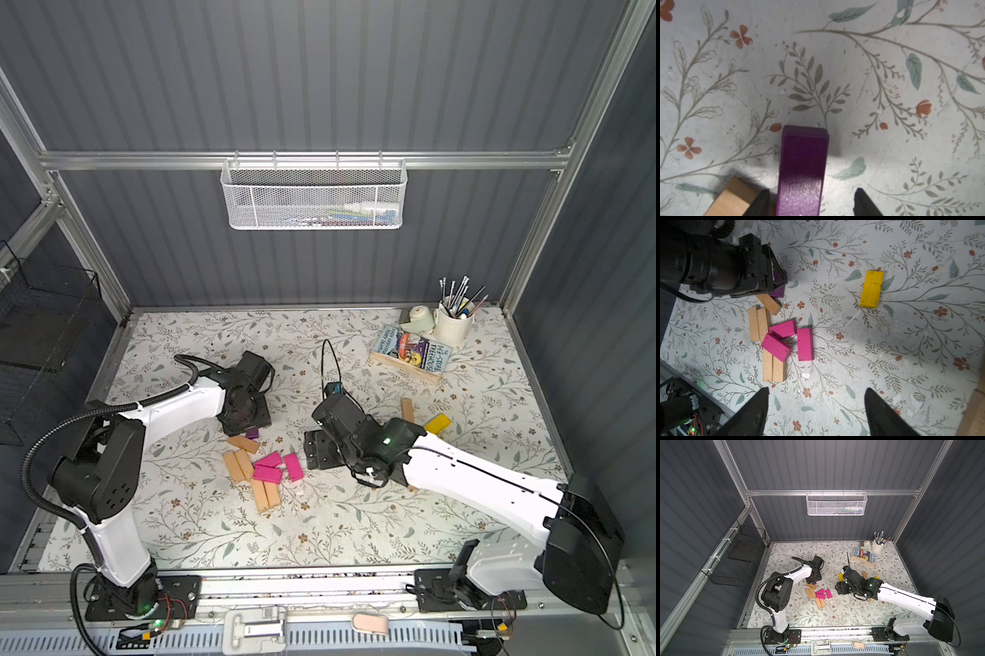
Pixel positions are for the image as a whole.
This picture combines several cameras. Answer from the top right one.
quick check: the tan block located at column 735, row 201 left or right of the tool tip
left
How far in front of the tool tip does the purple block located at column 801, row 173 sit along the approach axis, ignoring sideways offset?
0.006m
